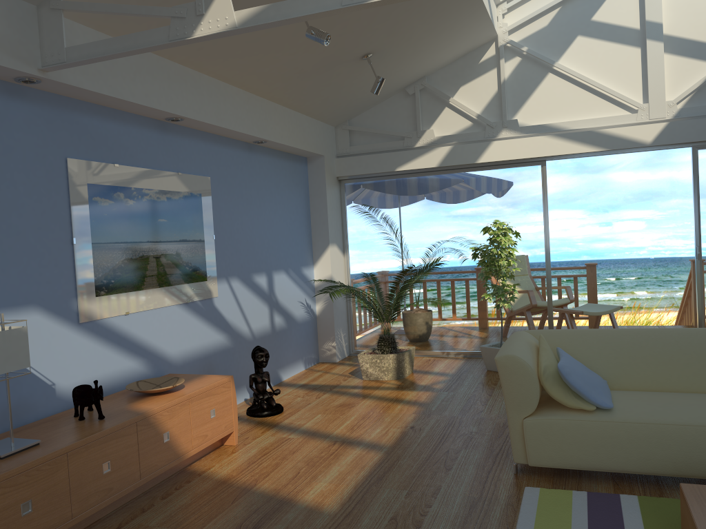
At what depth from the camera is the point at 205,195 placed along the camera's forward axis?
15.4ft

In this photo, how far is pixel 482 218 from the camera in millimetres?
6320

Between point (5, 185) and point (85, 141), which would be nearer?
point (5, 185)

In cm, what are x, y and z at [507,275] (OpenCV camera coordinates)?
(142, 10, 560)

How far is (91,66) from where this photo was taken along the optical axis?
338cm

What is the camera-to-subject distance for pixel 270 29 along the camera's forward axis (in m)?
4.20

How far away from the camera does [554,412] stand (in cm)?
317

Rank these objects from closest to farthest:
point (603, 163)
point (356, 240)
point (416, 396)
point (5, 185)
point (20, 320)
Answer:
point (20, 320), point (5, 185), point (416, 396), point (356, 240), point (603, 163)

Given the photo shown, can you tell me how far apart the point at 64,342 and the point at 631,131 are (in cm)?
506

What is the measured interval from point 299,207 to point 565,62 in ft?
9.75

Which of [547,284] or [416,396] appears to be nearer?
[416,396]

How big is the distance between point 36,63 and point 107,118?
0.74m

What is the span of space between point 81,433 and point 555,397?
2.34 meters

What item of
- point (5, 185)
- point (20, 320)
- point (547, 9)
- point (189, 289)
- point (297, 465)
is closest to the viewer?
point (20, 320)

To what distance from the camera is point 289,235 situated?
603cm

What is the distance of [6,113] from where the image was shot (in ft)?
10.2

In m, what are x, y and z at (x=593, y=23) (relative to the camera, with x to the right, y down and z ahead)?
(2.29, -2.30, 5.83)

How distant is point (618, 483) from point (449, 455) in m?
0.92

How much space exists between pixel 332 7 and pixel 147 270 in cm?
227

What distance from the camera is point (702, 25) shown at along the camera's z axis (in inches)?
217

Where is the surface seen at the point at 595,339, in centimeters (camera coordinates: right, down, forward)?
(147, 46, 371)

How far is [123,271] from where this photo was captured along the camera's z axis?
3821 mm

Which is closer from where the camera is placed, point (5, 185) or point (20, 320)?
point (20, 320)
